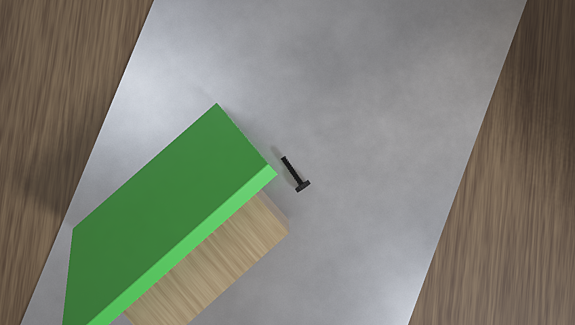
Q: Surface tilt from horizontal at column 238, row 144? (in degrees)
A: 48
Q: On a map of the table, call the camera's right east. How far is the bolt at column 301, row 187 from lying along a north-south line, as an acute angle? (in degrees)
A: 34
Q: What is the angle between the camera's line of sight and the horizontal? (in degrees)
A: 88
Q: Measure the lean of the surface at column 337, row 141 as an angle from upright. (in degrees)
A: 90
